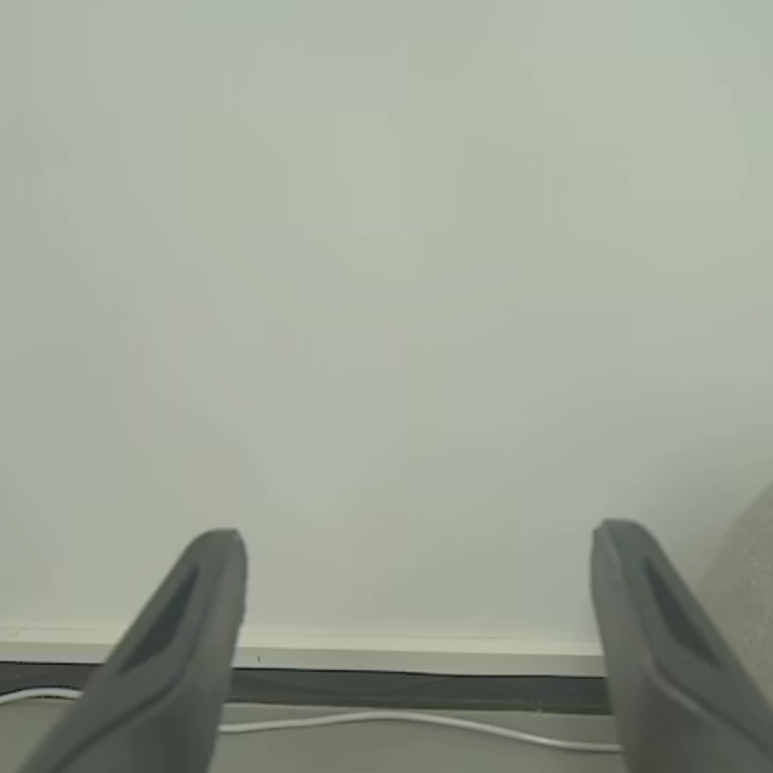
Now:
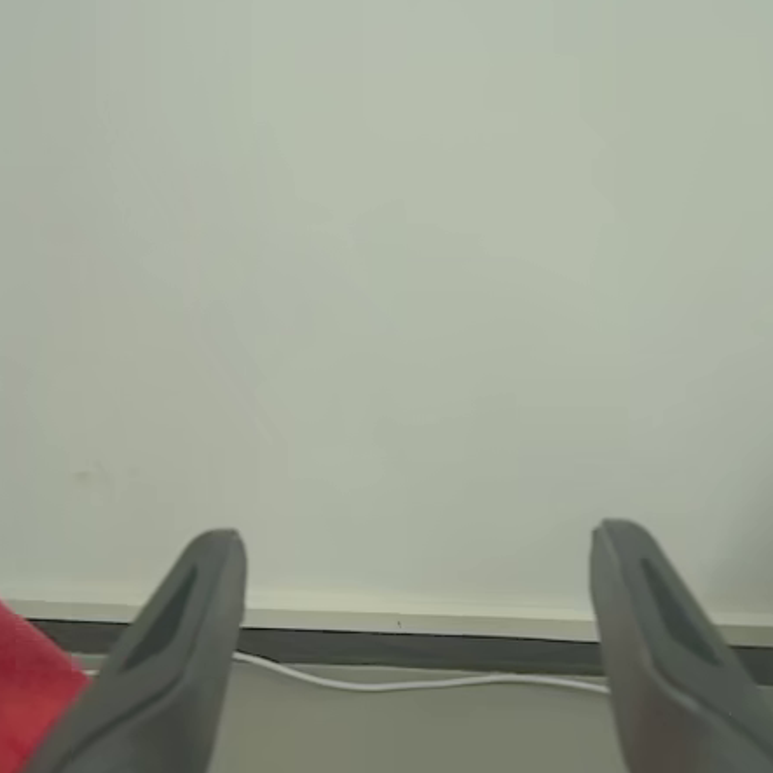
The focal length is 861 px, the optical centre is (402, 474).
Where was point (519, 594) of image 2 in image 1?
[391, 623]
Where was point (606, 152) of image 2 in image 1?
[465, 138]
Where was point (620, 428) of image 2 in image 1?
[492, 446]
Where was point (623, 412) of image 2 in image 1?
[495, 429]
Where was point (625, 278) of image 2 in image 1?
[491, 281]
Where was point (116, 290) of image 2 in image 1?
out of view
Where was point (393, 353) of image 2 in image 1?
[238, 360]
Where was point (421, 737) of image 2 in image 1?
out of view
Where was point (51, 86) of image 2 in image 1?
out of view
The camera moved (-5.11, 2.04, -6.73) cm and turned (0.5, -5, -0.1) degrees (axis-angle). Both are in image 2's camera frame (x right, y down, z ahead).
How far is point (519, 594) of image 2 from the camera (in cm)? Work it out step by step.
Same point in image 1: (391, 623)
Lens distortion: small
With the camera's turn undone = (391, 623) rotated by (-0.5, 5, 0.1) degrees = (466, 631)
Parallax in x = 466 − 519 = -53 px
Pixels from centre = 466 − 402 = 64 px
Depth = (focal length × move right − pixels from centre × move ahead) / parallax = (861 × (-5.11) − 64 × (-6.73)) / (-53) = (-4399.71 − (-430.72)) / (-53) = -3968.99 / (-53) = 74.9 cm
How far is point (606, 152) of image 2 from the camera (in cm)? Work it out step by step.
Same point in image 1: (465, 138)
Lens distortion: small
With the camera's turn undone = (465, 138) rotated by (-0.5, 5, 0.1) degrees = (541, 143)
Parallax in x = 541 − 606 = -65 px
Pixels from centre = 541 − 402 = 139 px
Depth = (focal length × move right − pixels from centre × move ahead) / parallax = (861 × (-5.11) − 139 × (-6.73)) / (-65) = (-4399.71 − (-935.47)) / (-65) = -3464.24 / (-65) = 53.3 cm
